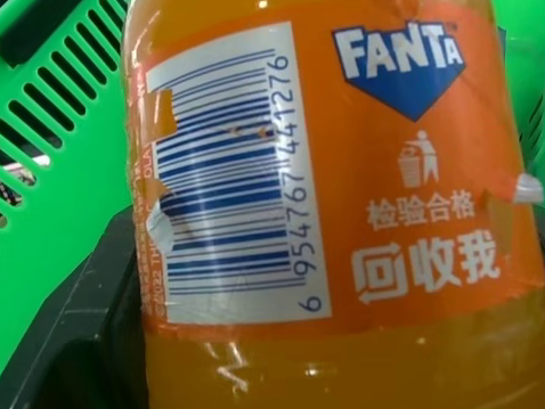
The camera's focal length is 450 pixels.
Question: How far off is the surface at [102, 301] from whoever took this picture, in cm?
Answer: 6.5

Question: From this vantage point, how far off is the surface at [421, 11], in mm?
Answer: 59

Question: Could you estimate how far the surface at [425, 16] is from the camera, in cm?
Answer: 5.9

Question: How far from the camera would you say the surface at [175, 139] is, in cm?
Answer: 6.3

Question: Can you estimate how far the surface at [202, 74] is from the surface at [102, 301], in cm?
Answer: 3.5

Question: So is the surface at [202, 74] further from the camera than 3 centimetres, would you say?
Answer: yes

